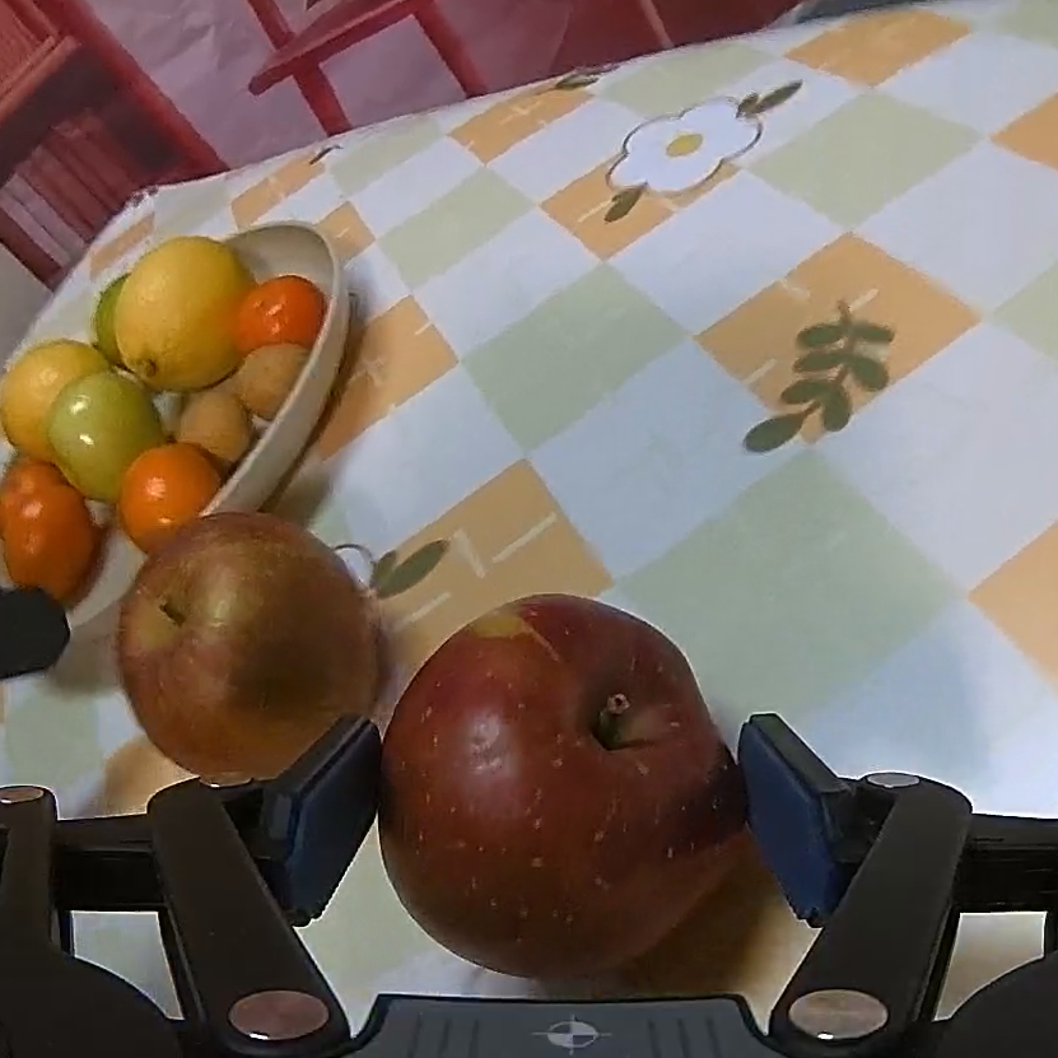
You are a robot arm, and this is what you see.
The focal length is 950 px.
Prompt: To spot the plate @ (312, 377) near the beginning of an edge-to-edge sweep of the photo, should the sweep begin at the left or right edge?
Response: left

Prompt: If you stood behind the camera looking the way it points, which hand would be on the side of the plate @ (312, 377): right or left?
Response: left

